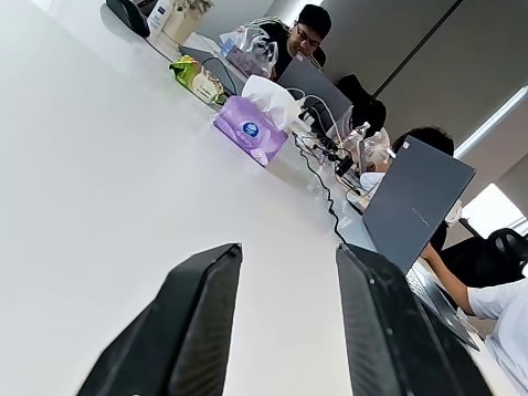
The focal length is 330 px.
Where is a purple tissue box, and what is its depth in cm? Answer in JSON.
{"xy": [242, 121], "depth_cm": 54.9}
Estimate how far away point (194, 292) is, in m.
0.069
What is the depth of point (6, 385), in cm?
12.4
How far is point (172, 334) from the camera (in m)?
0.060
